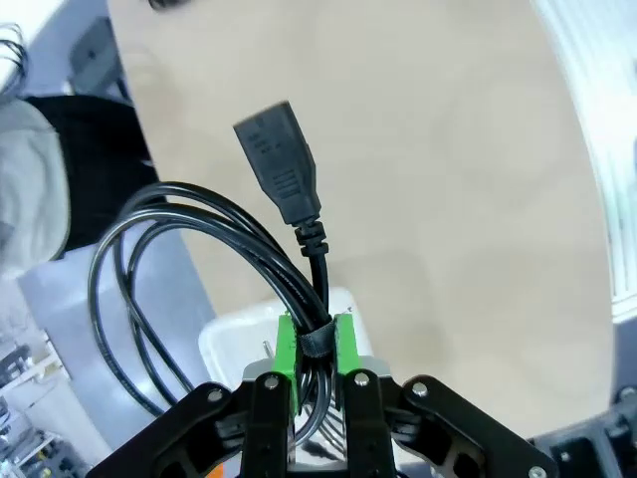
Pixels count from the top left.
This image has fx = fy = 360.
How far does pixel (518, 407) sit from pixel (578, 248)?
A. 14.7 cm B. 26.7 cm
B
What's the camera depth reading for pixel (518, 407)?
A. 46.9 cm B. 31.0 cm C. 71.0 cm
A
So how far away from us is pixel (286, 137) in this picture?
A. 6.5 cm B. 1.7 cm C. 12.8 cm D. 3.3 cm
C
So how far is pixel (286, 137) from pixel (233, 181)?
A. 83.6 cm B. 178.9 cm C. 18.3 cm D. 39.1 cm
D
